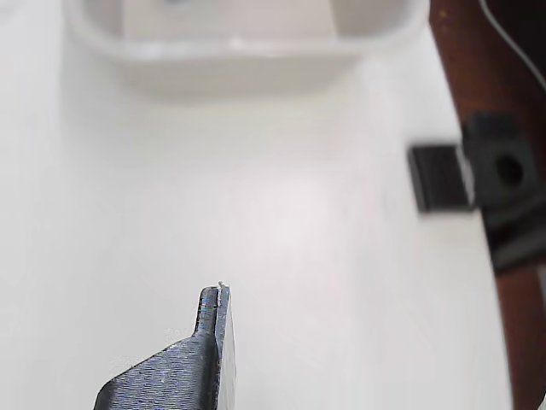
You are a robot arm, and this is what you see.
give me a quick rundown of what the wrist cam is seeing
The camera looks down at a white work surface with part of a pale, open container at the top edge. A dark, ridged gripper finger pokes in from the bottom, and a black clamp-like part sits at the right edge of the surface. Beyond that edge there's a reddish-brown surface.
Let me know the depth of the white bin located at [240, 49]. (Unit: inches)
12.0 inches
What depth does the camera see the spot at pixel [6, 250] at? (Unit: inches)
12.5 inches
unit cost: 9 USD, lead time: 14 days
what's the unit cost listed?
The unit cost is 9 USD.
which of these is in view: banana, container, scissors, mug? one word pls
Container
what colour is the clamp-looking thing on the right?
It's black.
Is the distance from the camera to the spot at pixel [50, 114] greater than the distance to the spot at pixel [399, 61]? (yes/no)
no
